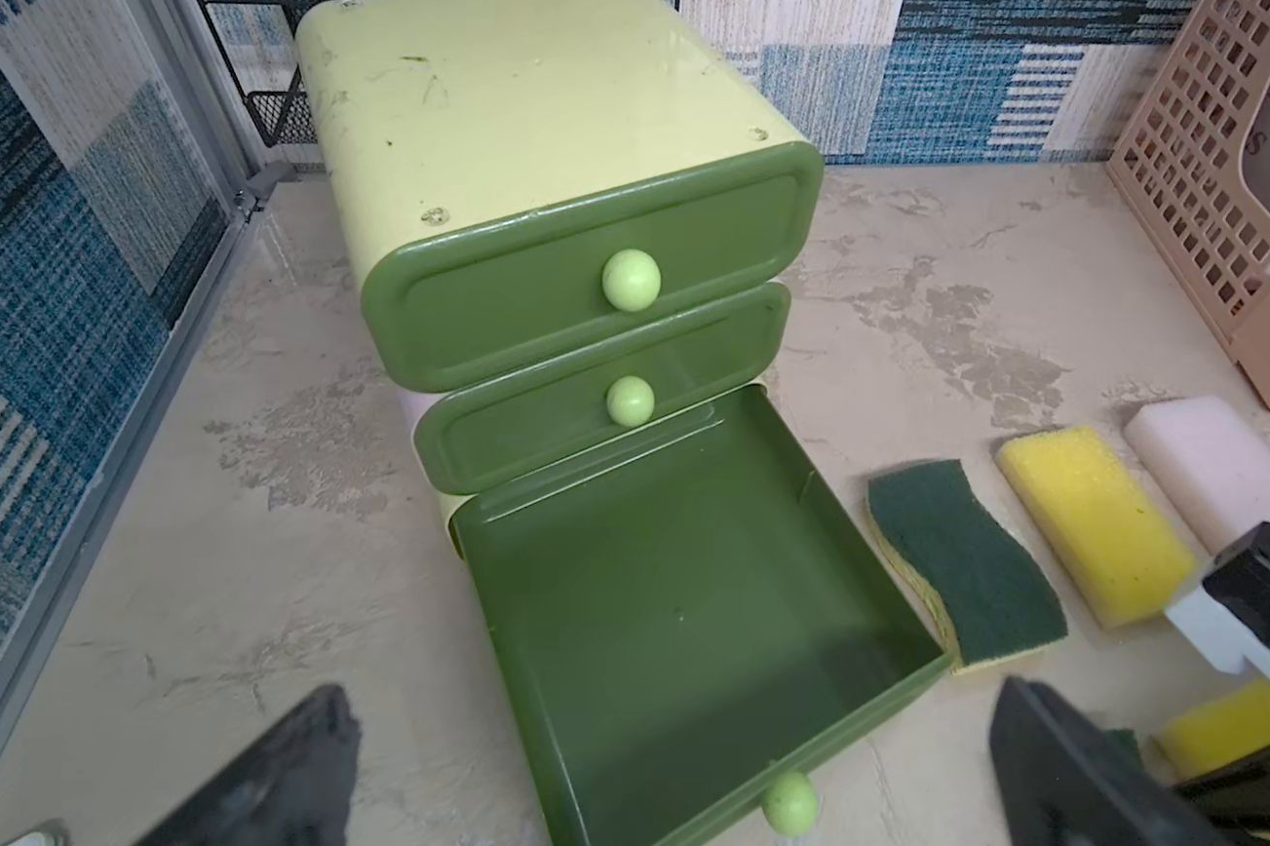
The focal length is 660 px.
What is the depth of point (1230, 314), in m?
0.540
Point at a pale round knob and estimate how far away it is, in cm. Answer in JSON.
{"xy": [634, 281], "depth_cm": 27.0}
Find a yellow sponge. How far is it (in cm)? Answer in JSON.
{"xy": [1128, 561], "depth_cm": 38.6}
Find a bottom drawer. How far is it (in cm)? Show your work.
Position in the image: (706, 630)
Opposite edges: (516, 718), (838, 501)
Size in the image = √((838 − 516)² + (718 − 501)²) = 388 px
True size ≈ 20.9 cm
Depth = focal length × true size ÷ size in the image = 660 × 20.9 ÷ 388 = 35.6 cm
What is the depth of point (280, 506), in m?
0.407
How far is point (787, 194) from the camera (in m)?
0.288
